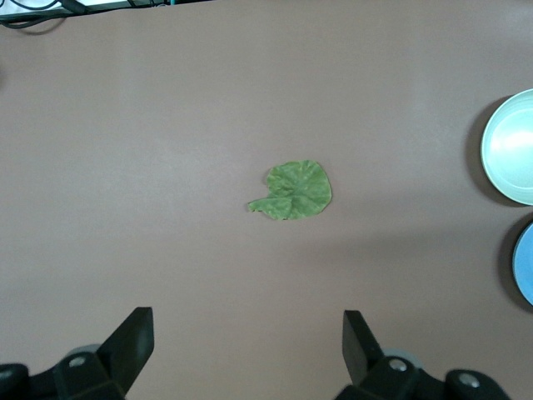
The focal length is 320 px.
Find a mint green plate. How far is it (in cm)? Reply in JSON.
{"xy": [508, 135], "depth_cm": 55.6}
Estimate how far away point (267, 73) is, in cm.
57.2
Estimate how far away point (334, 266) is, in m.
0.580
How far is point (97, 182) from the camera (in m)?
0.586
